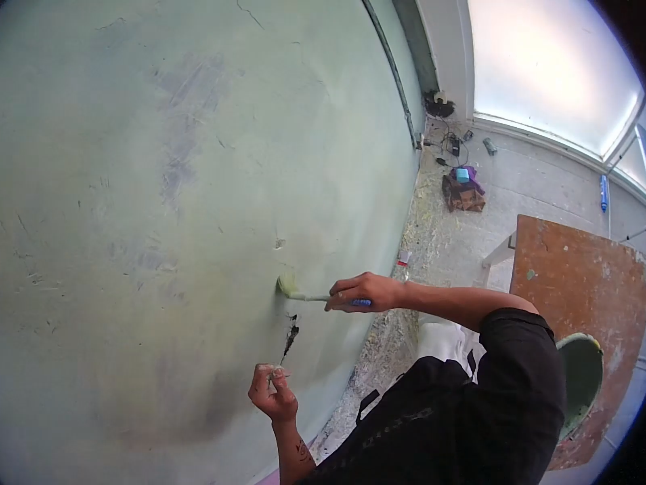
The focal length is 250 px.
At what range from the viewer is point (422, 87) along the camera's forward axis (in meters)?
1.223

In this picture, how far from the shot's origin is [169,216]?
254mm

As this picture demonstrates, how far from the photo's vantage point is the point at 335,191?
23.52 inches

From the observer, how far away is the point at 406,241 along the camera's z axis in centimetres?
144.8

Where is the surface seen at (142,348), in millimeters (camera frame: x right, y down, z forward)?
(-241, 147, 246)

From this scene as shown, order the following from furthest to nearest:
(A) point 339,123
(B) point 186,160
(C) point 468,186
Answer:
(C) point 468,186
(A) point 339,123
(B) point 186,160

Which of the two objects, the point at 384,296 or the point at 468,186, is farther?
the point at 468,186

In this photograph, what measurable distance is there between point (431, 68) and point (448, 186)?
0.716 m

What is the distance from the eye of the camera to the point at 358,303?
0.424 metres

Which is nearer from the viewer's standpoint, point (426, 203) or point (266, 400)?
point (266, 400)

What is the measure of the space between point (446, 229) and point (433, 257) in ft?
0.614

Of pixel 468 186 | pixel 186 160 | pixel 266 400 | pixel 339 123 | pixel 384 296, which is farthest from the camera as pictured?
pixel 468 186

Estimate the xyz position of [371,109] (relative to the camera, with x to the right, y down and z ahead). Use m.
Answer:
(0.156, -0.401, 0.664)

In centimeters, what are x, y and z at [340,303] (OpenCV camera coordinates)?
(3.2, 10.7, 43.1)

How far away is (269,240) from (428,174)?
1.371 metres

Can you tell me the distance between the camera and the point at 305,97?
0.409 meters

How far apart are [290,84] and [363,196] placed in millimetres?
449

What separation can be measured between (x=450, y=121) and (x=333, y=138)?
53.15 inches

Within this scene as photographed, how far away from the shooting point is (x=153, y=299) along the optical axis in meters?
0.257

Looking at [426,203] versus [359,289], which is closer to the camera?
[359,289]

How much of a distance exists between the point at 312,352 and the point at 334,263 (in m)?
0.298

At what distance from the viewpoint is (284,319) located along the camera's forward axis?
1.812 ft

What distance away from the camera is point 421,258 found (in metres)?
1.386
